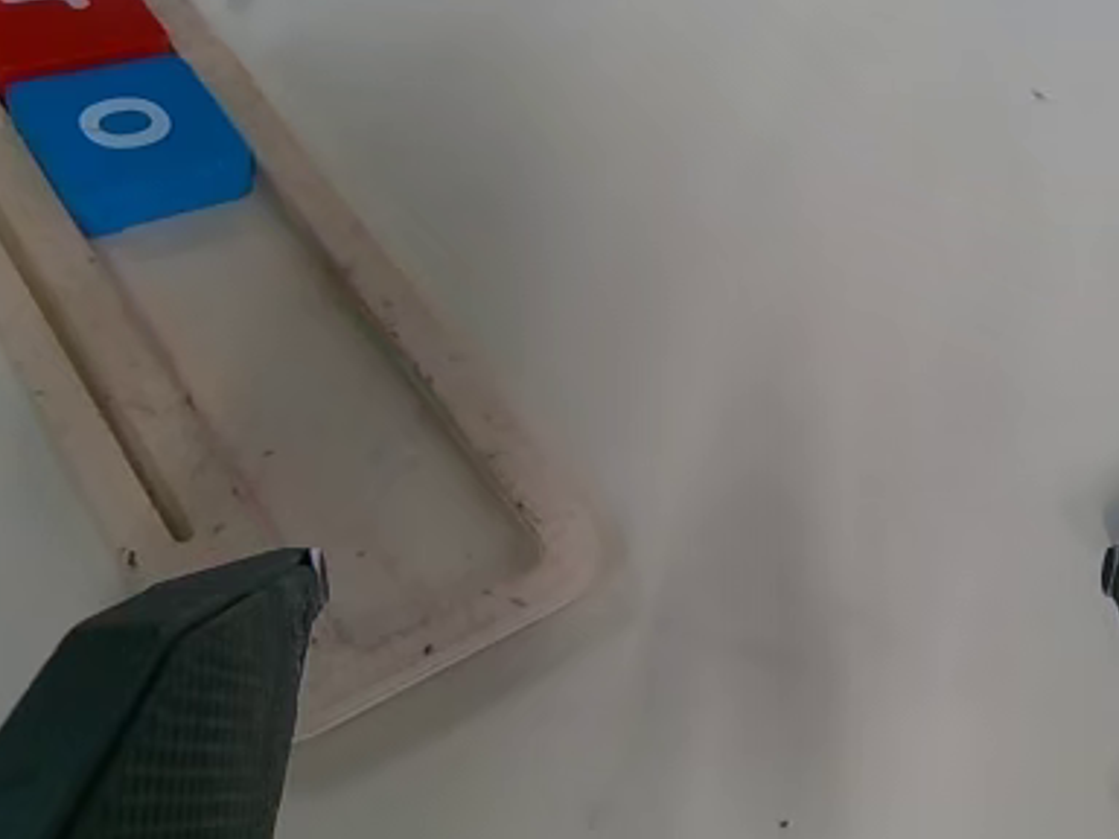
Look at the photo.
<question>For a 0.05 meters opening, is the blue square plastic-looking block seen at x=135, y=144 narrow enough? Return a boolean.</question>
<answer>true</answer>
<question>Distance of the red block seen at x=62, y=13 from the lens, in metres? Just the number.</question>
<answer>0.204</answer>
